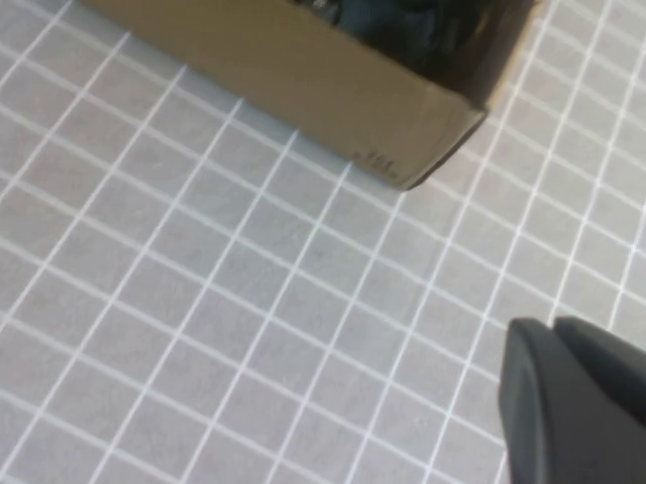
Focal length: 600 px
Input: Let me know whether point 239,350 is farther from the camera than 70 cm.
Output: no
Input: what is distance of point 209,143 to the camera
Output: 44.7 cm from the camera.
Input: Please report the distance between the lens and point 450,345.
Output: Looks like 44.2 cm.
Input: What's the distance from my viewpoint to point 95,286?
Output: About 39.8 cm from the camera.
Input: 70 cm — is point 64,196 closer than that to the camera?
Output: yes
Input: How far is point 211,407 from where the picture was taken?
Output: It's roughly 39.2 cm from the lens.
